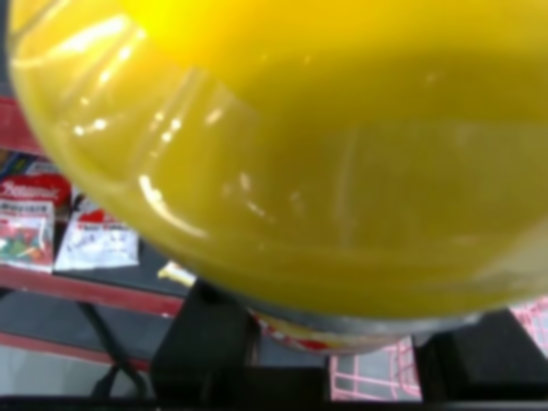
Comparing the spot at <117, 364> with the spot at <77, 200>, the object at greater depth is the spot at <117, 364>.
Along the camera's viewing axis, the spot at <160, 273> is 25 in out.
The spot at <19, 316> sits 39 in from the camera.
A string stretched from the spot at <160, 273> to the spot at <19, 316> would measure 23 in.
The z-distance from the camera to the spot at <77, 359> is 37 in.
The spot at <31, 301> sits 40 in from the camera.
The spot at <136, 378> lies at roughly 37 in from the camera.
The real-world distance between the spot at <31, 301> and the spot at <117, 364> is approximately 11 in.
